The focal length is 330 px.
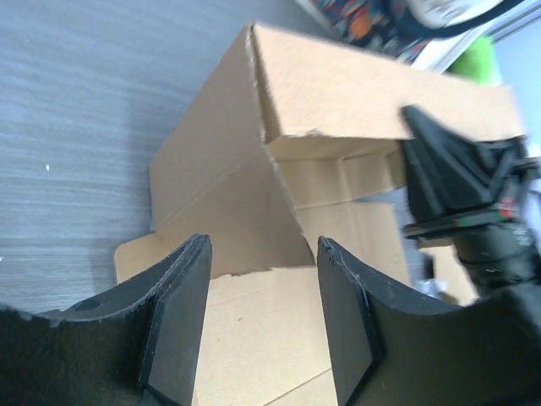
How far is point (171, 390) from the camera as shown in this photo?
8.7 centimetres

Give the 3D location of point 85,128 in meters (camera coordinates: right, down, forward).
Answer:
(-0.154, -0.063, 0.273)

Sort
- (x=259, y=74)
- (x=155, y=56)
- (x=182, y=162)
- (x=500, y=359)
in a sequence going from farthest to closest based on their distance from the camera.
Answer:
(x=155, y=56)
(x=182, y=162)
(x=259, y=74)
(x=500, y=359)

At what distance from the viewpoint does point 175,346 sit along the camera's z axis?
9.1cm

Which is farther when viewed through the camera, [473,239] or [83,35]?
[83,35]

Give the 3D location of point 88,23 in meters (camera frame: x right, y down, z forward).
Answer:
(-0.163, -0.162, 0.292)

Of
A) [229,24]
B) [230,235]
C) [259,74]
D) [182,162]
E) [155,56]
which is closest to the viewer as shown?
[259,74]

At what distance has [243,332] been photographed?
0.31 m

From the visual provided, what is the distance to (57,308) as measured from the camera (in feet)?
0.78

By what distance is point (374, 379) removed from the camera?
73 millimetres

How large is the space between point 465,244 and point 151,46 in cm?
33.0

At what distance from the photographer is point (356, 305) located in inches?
3.36

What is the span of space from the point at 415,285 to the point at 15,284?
0.47m

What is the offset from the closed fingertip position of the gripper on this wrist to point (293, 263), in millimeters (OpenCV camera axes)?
(14, 10, 11)

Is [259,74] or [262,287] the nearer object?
[259,74]

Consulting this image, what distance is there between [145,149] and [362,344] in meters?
0.27

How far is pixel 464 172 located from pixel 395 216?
28.3 centimetres

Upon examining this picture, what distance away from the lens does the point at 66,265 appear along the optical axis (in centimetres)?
24.5

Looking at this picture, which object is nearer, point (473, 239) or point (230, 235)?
point (230, 235)

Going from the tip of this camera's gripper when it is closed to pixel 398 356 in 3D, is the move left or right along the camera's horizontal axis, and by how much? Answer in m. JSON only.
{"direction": "right", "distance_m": 0.026}

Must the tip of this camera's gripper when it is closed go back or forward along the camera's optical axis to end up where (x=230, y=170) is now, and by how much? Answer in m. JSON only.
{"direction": "forward", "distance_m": 0.028}

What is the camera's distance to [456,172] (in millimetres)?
215

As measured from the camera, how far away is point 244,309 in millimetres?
319

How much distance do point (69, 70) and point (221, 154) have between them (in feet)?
0.62

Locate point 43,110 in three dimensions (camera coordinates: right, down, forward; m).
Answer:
(-0.179, -0.074, 0.258)

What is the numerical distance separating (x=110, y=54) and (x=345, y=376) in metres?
0.32

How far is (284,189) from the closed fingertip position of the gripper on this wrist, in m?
0.03
